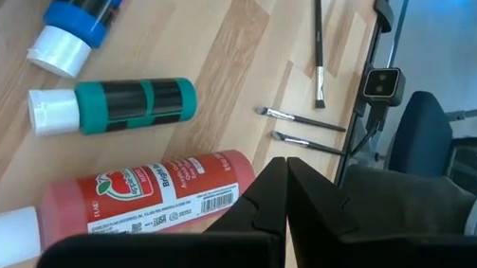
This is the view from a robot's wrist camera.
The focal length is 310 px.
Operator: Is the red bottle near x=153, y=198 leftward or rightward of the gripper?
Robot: left
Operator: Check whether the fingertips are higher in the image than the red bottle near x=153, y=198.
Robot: yes
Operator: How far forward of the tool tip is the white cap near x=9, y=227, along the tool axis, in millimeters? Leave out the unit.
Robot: 29
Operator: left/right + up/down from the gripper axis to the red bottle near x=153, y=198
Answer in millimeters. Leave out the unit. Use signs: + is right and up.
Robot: -79, -59
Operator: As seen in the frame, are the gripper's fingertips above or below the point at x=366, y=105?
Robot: below
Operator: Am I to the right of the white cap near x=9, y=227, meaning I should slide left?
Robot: yes
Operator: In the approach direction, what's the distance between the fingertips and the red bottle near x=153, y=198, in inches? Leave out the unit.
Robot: 2.5
